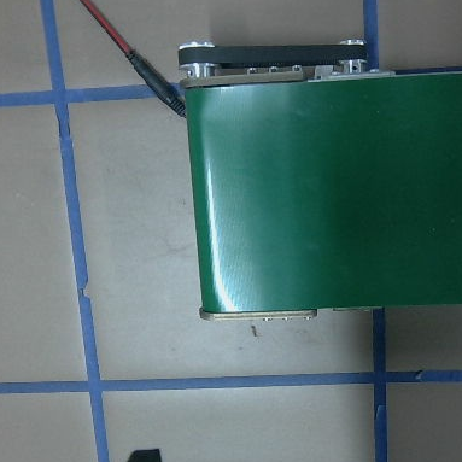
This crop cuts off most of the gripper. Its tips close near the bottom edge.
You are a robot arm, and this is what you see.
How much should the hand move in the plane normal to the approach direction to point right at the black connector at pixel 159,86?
109 mm left / 156 mm up
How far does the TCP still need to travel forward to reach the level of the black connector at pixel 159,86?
around 278 mm
